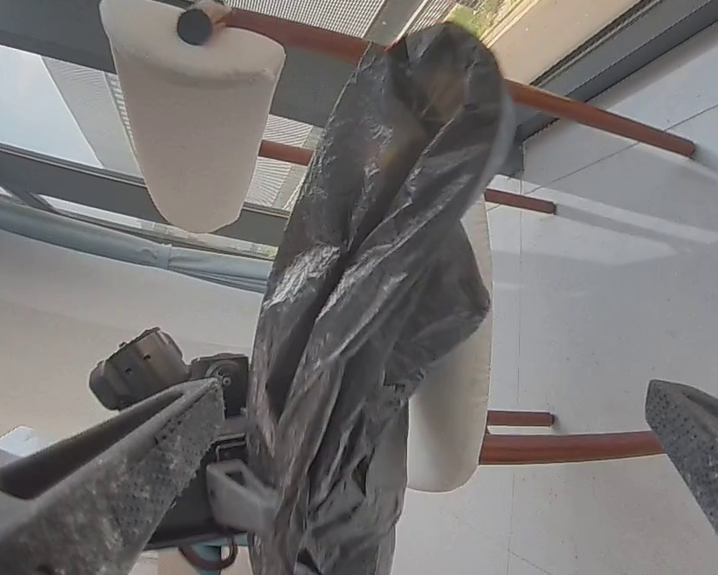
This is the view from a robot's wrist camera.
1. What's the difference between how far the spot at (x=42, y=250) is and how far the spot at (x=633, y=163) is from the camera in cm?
205.8 cm
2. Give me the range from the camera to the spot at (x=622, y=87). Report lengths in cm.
67.2 cm
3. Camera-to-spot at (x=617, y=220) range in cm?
67.2 cm
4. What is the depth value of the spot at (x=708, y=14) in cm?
46.1 cm
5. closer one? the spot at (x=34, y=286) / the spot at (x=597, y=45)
the spot at (x=597, y=45)
